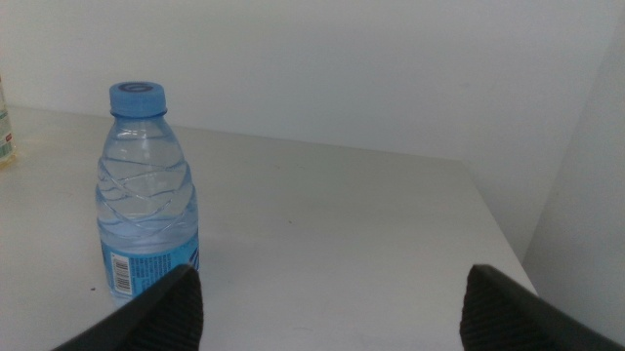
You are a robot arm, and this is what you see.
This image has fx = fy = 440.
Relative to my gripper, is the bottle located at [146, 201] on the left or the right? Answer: left
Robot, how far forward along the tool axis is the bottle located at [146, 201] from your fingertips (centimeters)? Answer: 15.6 cm
